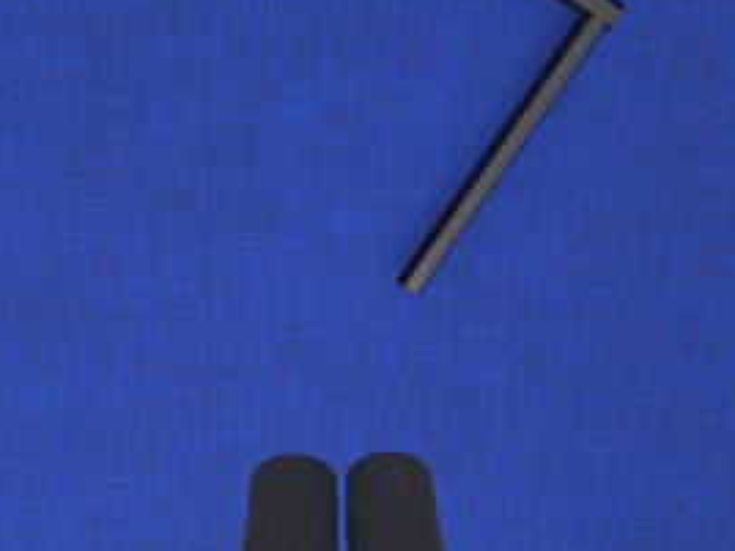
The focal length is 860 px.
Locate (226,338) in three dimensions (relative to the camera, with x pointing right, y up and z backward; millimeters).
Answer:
(-33, -15, -202)

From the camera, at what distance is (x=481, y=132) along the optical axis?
0.603 ft

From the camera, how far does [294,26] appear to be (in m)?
0.171

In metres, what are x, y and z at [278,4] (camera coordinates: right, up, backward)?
(-0.018, 0.054, -0.169)

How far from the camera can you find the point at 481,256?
7.74 inches

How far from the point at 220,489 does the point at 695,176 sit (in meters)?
0.136

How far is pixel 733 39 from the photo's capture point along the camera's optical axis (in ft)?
0.585

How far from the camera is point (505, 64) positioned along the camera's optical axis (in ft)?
0.583

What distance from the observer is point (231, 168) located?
0.603 feet

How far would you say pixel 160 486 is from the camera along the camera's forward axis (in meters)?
0.219

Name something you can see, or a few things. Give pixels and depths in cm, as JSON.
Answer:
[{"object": "hex key", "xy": [536, 97], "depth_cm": 17.5}]

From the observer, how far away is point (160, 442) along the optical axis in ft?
0.700
